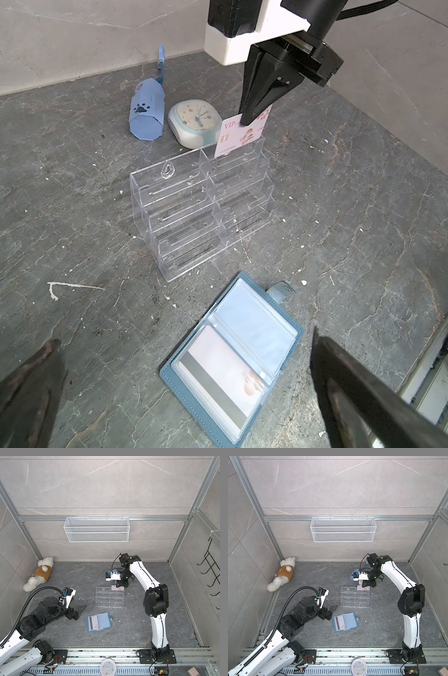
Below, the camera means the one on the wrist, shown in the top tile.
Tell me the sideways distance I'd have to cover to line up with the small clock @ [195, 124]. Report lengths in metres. I'd say 0.016 metres to the right.
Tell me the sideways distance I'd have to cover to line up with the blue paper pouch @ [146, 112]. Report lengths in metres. I'd say 0.067 metres to the left.
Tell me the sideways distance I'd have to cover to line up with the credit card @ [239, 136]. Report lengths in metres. I'd say 0.068 metres to the right.
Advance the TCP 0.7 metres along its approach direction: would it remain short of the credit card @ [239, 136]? no
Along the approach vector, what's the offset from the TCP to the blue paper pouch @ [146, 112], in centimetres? Around 37.6 centimetres to go.
